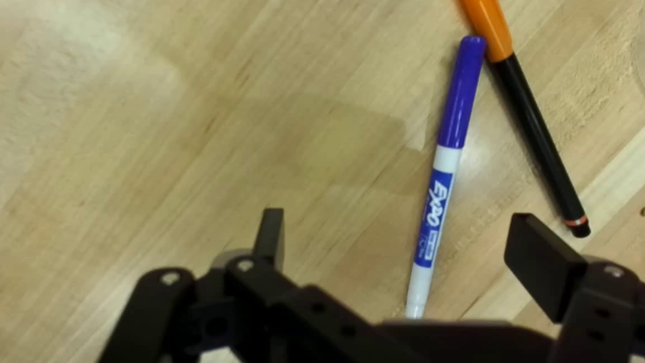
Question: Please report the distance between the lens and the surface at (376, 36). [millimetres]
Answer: It's 168 millimetres away.

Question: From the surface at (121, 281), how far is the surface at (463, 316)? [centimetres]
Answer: Somewhere around 17.2 centimetres.

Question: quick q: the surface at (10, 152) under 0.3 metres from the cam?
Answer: yes

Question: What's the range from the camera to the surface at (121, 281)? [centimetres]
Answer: The depth is 18.3 centimetres.

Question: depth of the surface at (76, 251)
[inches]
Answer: The surface at (76, 251) sits about 6.9 inches away.

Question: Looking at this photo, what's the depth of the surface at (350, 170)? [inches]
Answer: Close to 7.2 inches.

